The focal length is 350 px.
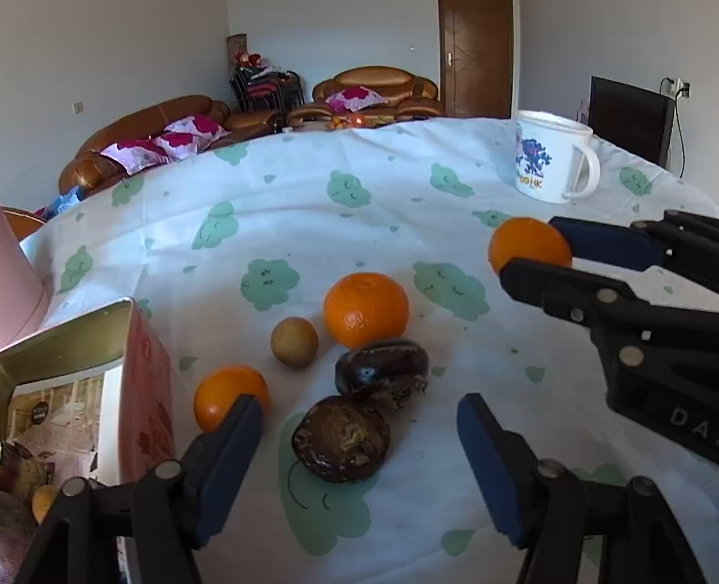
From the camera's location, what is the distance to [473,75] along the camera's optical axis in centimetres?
338.2

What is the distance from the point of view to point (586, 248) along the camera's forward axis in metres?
0.132

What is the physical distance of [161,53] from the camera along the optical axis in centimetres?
240.3

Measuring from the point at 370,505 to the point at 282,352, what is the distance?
0.292 ft

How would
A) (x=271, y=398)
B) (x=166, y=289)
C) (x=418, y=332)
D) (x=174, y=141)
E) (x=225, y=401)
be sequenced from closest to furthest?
1. (x=225, y=401)
2. (x=271, y=398)
3. (x=418, y=332)
4. (x=166, y=289)
5. (x=174, y=141)

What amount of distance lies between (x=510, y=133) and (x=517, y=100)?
4011 millimetres

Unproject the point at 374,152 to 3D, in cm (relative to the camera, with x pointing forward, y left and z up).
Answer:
(38.7, -1.7, 16.4)

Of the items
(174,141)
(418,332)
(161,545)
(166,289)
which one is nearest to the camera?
(161,545)

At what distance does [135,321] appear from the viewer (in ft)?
0.521

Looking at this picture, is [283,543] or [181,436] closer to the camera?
[283,543]

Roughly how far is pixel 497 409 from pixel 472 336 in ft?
0.169

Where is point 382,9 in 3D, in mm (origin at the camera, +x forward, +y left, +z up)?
(3032, -261, 3245)

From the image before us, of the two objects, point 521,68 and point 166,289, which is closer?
point 166,289

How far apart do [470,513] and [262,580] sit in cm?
8.8

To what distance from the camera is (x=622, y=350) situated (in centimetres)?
7.0

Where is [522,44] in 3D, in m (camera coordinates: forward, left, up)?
(2.941, -1.852, 2.867)

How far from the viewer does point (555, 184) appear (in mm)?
338

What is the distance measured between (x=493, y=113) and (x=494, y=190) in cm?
408.8

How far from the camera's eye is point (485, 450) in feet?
0.272

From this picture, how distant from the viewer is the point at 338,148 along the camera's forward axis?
38.3 cm

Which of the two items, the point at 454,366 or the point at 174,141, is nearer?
the point at 454,366

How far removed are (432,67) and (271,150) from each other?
13.137ft

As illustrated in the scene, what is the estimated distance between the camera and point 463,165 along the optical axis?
401 millimetres
